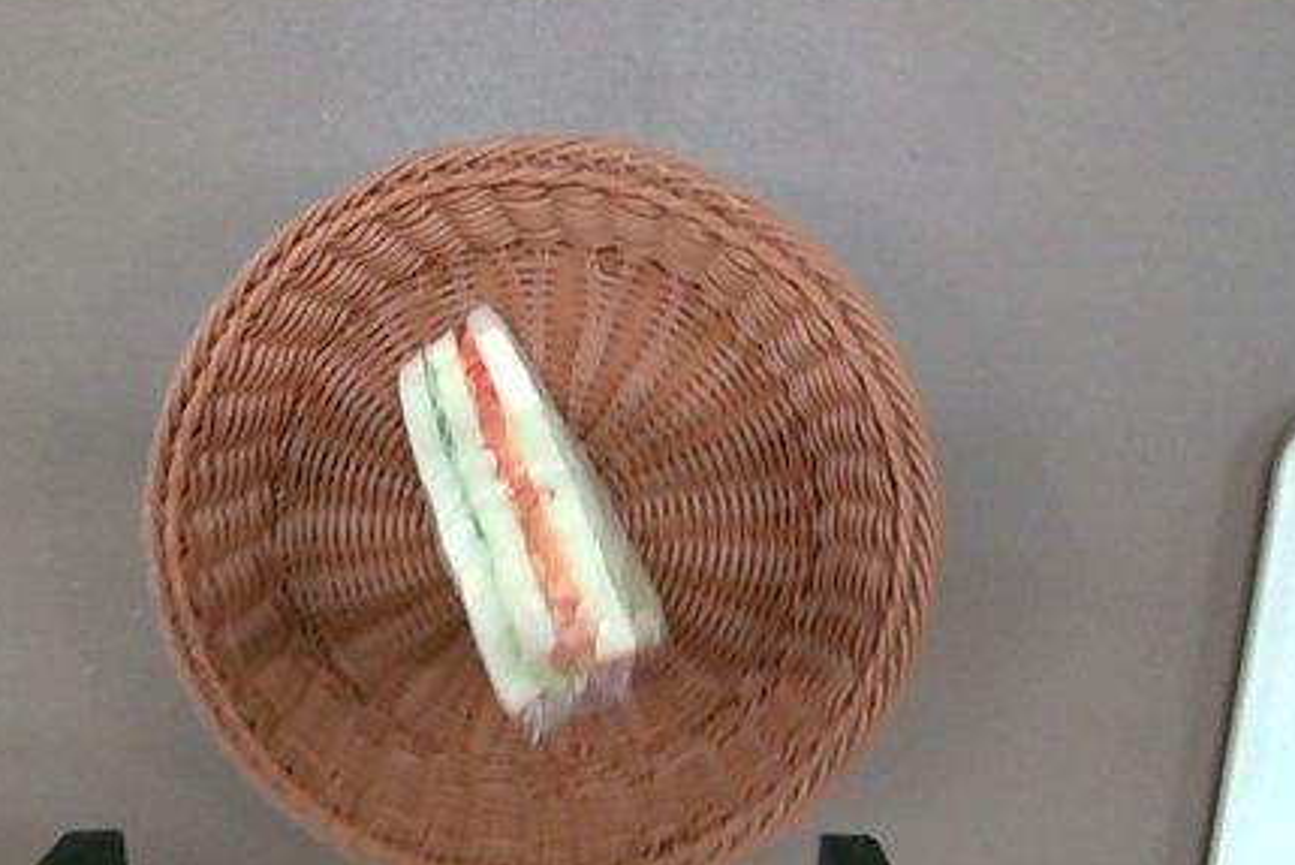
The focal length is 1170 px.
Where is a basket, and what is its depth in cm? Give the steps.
Pixel: (272, 643)
Endpoints: (149, 521), (938, 521)
Span in the image = 938 − 149 = 789 px
Real span ≈ 29.1 cm
Depth = focal length × real span / span in the image = 1170 × 29.1 / 789 = 43.2 cm
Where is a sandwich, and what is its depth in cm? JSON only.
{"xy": [516, 531], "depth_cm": 38.6}
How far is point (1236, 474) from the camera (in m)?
0.481
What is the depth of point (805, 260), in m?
0.407
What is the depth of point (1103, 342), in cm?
47.0
